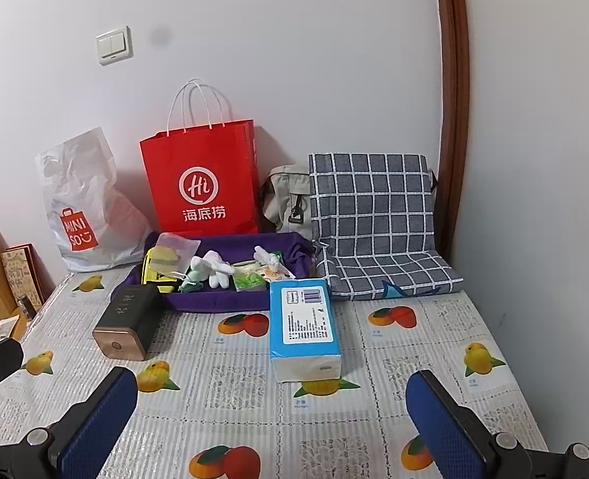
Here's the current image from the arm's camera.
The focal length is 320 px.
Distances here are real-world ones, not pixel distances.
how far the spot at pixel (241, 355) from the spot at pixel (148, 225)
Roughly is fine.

about 17 inches

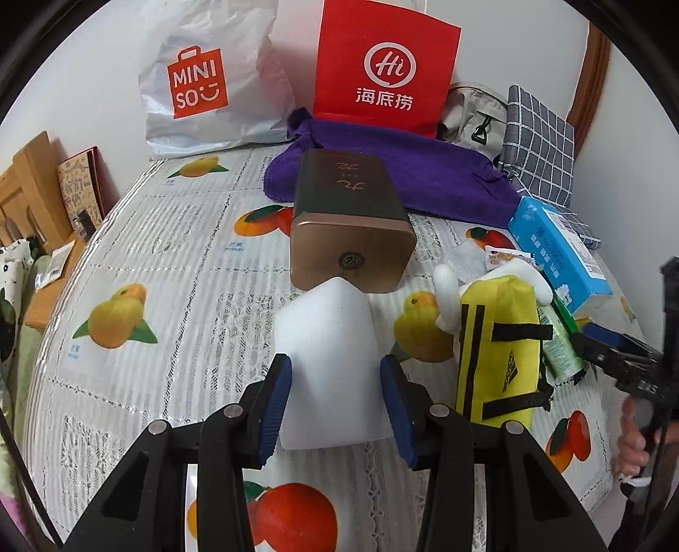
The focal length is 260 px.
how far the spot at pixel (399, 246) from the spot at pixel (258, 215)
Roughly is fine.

about 6 inches

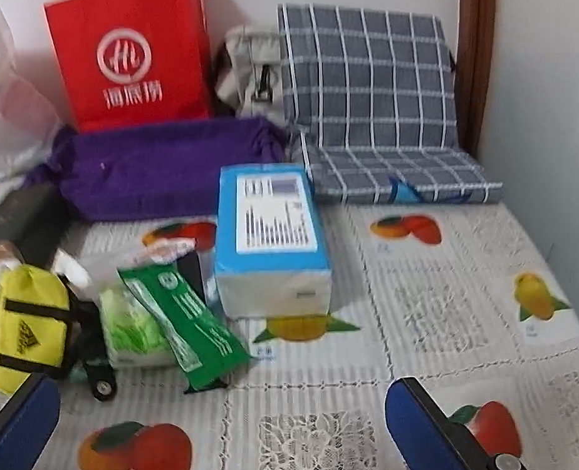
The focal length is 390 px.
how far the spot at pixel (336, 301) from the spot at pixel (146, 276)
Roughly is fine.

about 6 inches

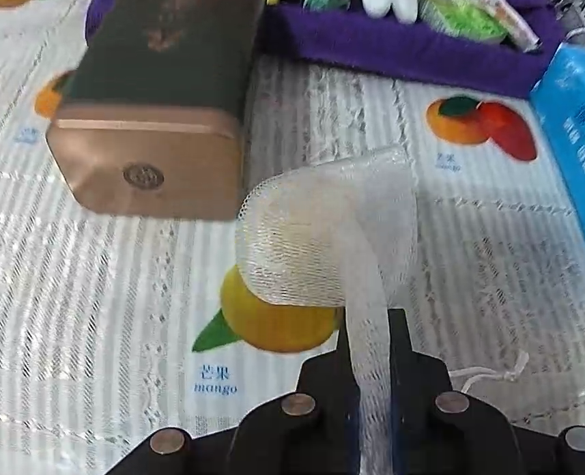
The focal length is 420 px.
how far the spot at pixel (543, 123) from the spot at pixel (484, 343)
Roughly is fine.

about 7 inches

